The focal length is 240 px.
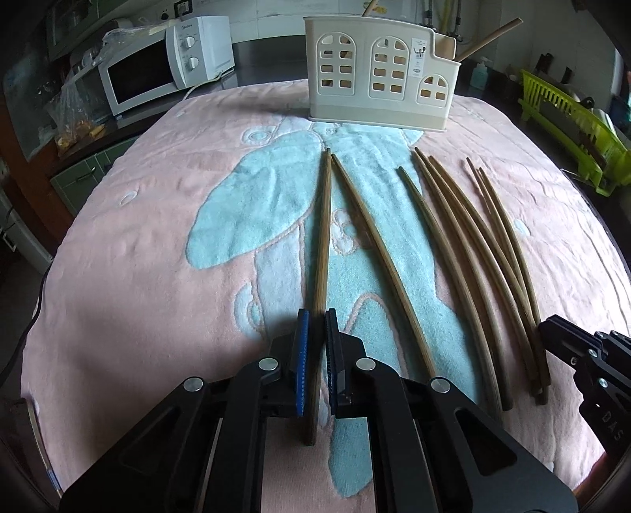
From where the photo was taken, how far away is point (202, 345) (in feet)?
0.39

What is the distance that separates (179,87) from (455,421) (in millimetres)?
892

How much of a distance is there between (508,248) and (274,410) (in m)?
0.20

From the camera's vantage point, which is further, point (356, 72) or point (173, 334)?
point (356, 72)

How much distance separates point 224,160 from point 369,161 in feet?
0.48

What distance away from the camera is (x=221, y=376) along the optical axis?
110 mm

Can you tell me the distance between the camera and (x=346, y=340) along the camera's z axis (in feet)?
0.32

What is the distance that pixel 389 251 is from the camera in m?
0.16

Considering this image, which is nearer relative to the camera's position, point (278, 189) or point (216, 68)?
point (278, 189)

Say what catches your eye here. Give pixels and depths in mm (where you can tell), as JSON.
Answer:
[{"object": "green dish rack", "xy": [571, 118]}, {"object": "white microwave", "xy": [158, 67]}, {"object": "cream utensil holder", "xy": [380, 74], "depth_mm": 222}]

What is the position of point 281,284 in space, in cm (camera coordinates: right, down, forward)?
(-2.2, 1.7, 14.4)

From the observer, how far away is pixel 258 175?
207mm

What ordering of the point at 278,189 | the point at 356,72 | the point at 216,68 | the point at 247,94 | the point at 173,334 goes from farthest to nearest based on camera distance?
the point at 216,68
the point at 247,94
the point at 356,72
the point at 278,189
the point at 173,334

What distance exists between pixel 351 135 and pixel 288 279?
19.2 centimetres

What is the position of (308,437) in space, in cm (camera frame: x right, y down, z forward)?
(-0.5, 8.8, 9.3)

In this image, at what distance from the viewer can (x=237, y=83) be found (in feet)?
1.73

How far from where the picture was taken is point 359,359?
83mm

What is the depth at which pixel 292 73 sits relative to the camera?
556 mm
